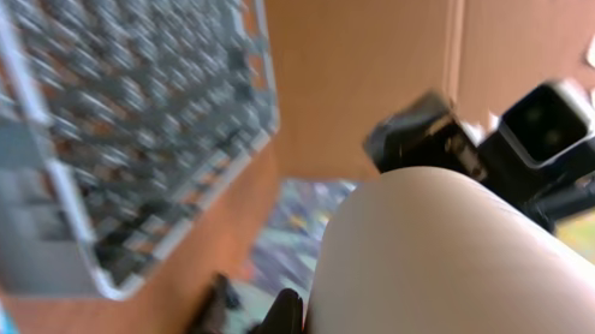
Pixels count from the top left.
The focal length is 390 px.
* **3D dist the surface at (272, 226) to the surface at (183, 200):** 28.7 inches
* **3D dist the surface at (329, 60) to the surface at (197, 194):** 21.3 inches
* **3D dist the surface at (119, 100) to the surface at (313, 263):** 35.2 inches
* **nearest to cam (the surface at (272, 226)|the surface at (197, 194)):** the surface at (197, 194)
